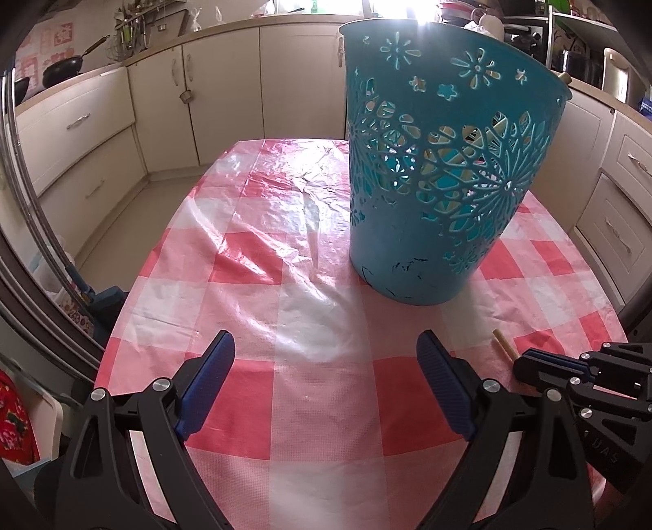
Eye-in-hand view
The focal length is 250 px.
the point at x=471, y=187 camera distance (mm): 90
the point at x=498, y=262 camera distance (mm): 193
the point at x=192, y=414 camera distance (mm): 63
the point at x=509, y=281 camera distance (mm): 176
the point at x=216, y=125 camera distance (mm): 971
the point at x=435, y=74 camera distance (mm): 63
